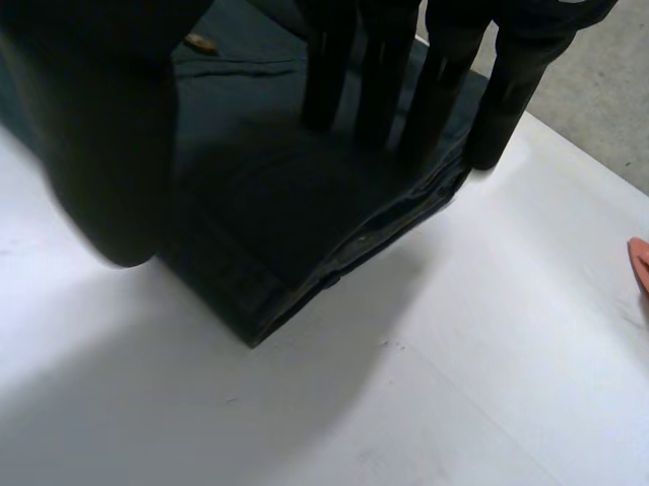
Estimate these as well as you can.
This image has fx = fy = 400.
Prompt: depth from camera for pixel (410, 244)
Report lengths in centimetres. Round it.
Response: about 21cm

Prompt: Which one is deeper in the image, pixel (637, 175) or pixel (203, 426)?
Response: pixel (637, 175)

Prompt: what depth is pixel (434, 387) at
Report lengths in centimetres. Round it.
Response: about 15cm

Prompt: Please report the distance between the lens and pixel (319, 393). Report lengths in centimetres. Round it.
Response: about 13cm

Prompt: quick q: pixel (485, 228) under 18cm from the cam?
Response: no

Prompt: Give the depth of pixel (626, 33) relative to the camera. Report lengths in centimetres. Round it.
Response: about 49cm

